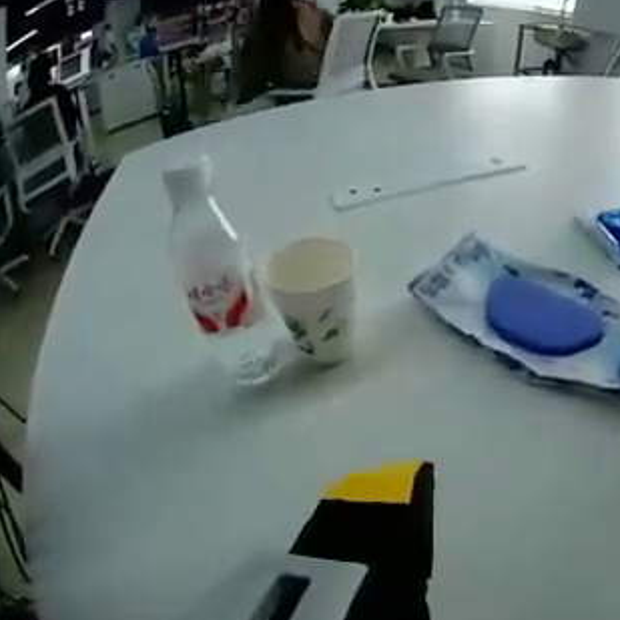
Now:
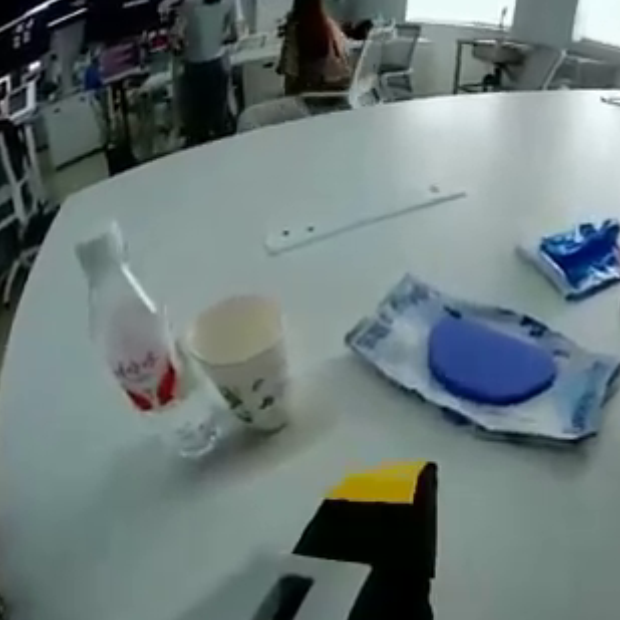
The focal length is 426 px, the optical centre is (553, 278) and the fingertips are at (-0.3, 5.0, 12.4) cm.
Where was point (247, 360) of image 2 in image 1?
[321, 290]
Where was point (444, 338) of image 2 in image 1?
[501, 292]
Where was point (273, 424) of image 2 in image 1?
[333, 358]
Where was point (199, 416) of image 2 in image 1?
[260, 348]
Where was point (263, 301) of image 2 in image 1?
[336, 244]
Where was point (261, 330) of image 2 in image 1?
[334, 266]
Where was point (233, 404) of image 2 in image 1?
[297, 335]
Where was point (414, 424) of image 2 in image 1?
[467, 367]
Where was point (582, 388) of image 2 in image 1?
out of view
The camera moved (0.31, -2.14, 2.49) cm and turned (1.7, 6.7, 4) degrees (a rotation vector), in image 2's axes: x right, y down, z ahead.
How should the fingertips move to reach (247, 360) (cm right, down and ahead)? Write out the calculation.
In image 1: (321, 290)
Lens distortion: too large to triangulate
Depth by eye ≈ 20.0 cm
Right of the camera ≈ -18.0 cm
Down from the camera ≈ 4.8 cm
From the fingertips = (right, down, depth) - fingertips = (-18.0, 4.8, 20.0) - (-0.3, 5.0, 12.4) = (-17.7, -0.2, 7.6) cm
Between the fingers? no
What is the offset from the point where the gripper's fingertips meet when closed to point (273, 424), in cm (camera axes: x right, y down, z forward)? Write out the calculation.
In image 1: (333, 358)
Lens distortion: too large to triangulate
Depth by eye ≈ 23.9 cm
Right of the camera ≈ -19.7 cm
Down from the camera ≈ 10.3 cm
From the fingertips = (right, down, depth) - fingertips = (-19.7, 10.3, 23.9) - (-0.3, 5.0, 12.4) = (-19.4, 5.3, 11.5) cm
Between the fingers? no
